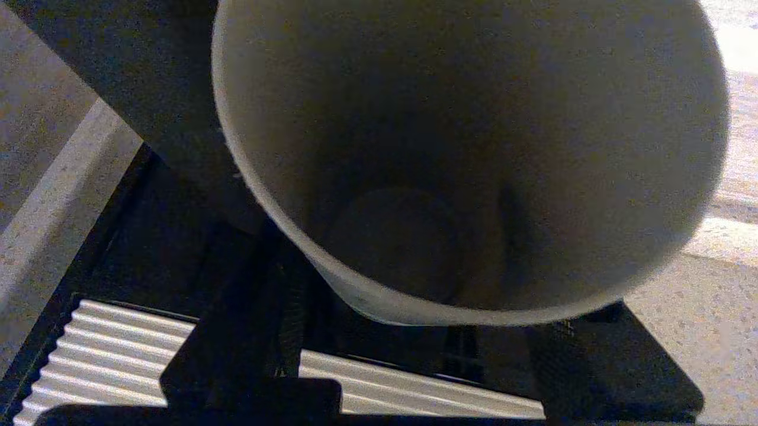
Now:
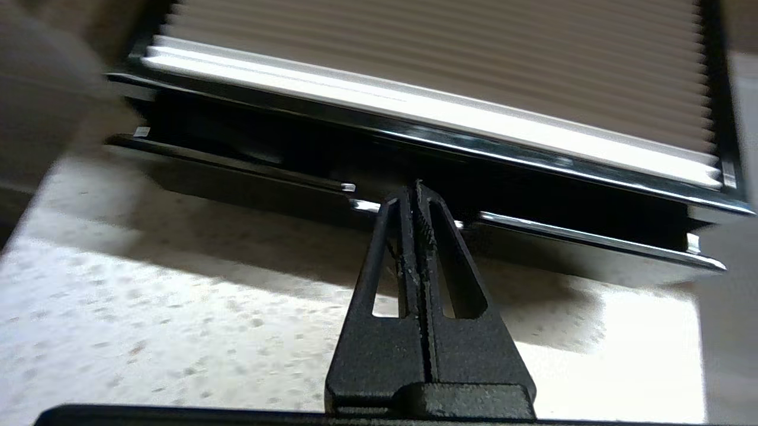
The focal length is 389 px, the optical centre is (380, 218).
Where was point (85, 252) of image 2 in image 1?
out of view
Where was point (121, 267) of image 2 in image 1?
out of view
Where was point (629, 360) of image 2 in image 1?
out of view
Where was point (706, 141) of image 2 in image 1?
out of view
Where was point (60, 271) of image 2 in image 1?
out of view
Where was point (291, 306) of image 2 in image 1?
out of view
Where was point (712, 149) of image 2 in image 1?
out of view
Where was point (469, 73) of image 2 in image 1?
out of view
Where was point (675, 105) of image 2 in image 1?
out of view
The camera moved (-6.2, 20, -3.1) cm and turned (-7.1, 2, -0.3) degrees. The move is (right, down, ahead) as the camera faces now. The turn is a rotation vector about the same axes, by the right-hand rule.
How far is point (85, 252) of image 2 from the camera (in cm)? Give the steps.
Same point in image 1: out of view, so can't triangulate
Depth ≈ 16.8 cm
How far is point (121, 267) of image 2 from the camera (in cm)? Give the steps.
Same point in image 1: out of view, so can't triangulate
Depth ≈ 16.7 cm
